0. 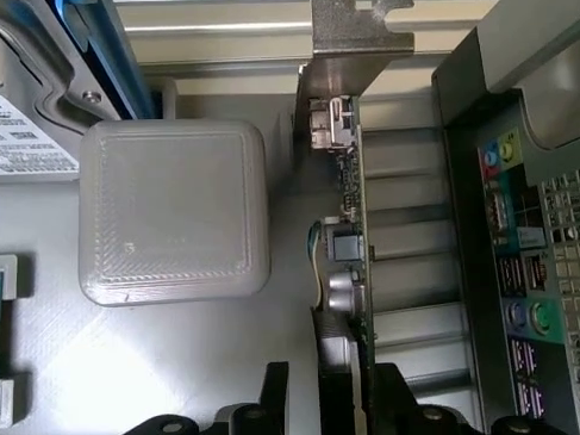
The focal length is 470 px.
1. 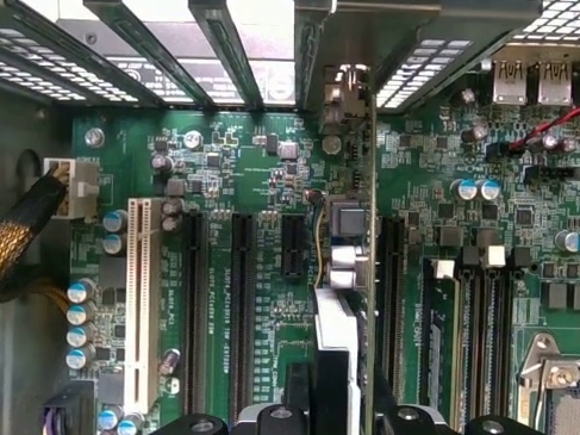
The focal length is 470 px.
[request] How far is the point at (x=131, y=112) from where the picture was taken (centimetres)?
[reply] Its depth is about 19.8 cm.
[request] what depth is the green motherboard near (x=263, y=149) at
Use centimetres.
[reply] Roughly 19.9 cm.
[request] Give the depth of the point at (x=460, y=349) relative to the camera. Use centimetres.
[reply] 19.9 cm or so.
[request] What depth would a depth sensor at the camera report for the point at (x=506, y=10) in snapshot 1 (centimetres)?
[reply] Roughly 8.7 cm from the viewpoint.
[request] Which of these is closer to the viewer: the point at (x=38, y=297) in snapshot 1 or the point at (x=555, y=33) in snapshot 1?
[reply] The point at (x=555, y=33) in snapshot 1 is closer.
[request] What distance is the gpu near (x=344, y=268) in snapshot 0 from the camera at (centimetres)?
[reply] The gpu near (x=344, y=268) in snapshot 0 sits about 13.4 cm away.
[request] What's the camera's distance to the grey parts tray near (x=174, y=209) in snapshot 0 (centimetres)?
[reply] Maybe 6.9 cm.
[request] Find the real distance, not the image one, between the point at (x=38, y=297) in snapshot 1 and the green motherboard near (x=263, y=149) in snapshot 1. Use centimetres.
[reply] Best guess: 10.9 cm.
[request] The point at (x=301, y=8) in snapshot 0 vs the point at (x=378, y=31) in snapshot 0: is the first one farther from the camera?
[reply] yep
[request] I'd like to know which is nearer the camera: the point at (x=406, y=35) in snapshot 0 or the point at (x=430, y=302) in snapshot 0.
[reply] the point at (x=406, y=35) in snapshot 0
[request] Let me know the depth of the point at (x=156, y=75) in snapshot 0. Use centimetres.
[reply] Somewhere near 22.3 cm.
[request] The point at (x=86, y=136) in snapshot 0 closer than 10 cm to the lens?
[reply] yep
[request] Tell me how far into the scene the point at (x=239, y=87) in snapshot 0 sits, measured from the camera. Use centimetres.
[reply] Looks like 22.7 cm.
